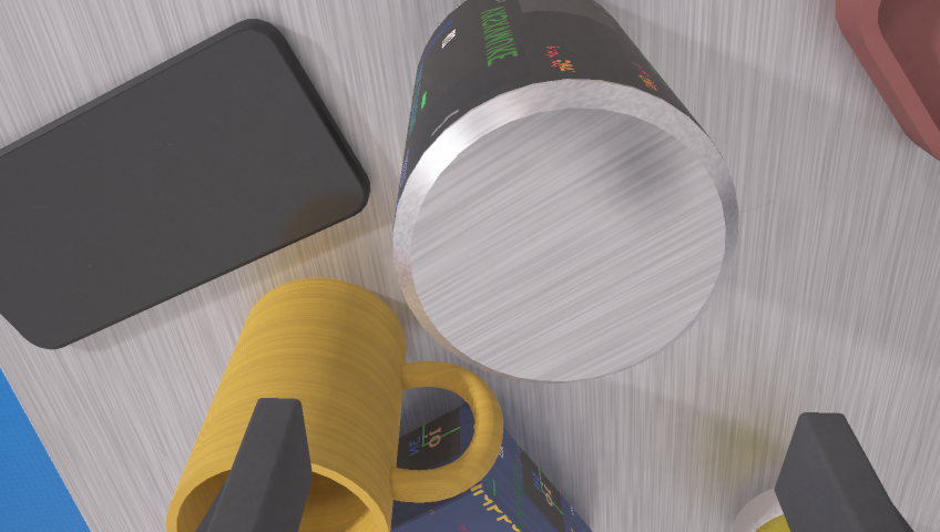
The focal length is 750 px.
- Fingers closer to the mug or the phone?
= mug
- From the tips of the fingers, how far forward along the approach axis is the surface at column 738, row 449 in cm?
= 15.8
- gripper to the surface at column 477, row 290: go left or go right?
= left
